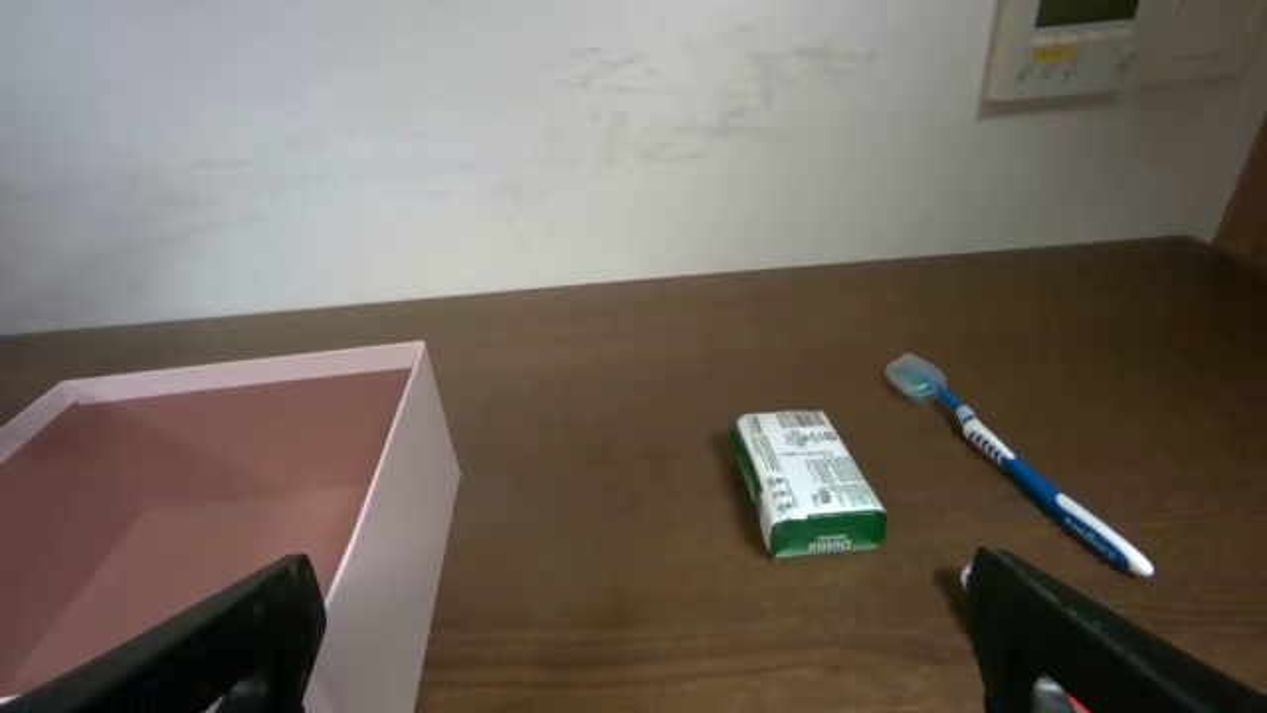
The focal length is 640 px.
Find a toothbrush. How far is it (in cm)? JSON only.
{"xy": [917, 377], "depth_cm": 42.1}
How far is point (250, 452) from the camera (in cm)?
36.3
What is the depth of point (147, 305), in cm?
62.3
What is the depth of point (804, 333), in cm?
51.1
